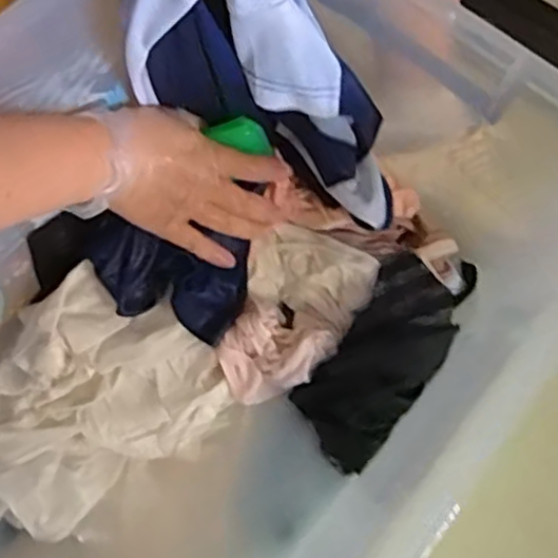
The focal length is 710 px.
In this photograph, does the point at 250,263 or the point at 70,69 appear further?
the point at 250,263

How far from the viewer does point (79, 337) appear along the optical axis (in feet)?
1.763

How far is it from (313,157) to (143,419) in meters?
0.231

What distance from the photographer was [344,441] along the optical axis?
1.755 ft

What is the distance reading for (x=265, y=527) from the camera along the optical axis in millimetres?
543

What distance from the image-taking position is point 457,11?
392mm

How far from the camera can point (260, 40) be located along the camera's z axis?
41.6cm

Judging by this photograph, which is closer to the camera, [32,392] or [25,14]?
[25,14]

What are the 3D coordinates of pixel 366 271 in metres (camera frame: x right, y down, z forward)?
(0.068, -0.006, 0.553)

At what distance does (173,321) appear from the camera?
1.776 feet

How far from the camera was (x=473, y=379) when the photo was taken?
0.571 m

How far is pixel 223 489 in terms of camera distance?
0.549 meters

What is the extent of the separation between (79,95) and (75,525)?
30.4cm

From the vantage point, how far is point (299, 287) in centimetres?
56.6

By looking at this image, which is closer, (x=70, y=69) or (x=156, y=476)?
(x=70, y=69)

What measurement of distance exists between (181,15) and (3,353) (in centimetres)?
31.9

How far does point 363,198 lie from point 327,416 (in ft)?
0.532

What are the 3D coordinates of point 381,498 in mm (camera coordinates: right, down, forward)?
(76, 161, 541)

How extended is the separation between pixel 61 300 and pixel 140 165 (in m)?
0.127

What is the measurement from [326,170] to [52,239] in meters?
0.210

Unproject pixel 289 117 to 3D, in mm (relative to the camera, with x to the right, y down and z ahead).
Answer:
(8, -115, 502)
